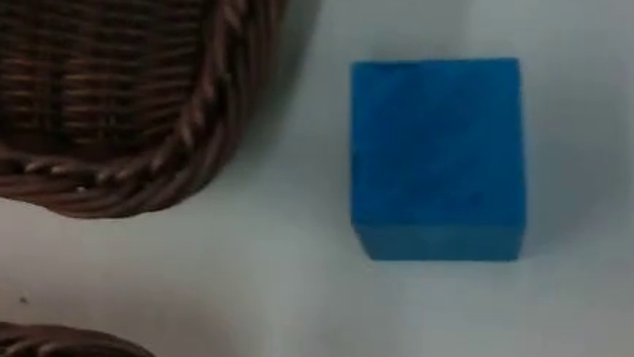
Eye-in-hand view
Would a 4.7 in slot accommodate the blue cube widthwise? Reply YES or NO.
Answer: YES
